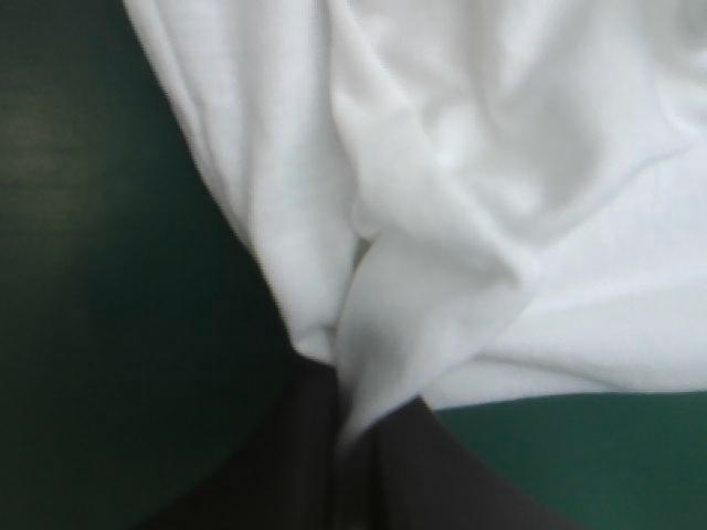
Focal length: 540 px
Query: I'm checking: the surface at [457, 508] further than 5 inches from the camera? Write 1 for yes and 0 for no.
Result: 0
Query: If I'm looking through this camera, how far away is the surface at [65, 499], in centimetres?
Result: 11.8 centimetres
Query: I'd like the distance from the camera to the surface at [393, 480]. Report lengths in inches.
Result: 2.7 inches
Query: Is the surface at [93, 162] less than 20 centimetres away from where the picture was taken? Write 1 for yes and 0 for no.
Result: 1
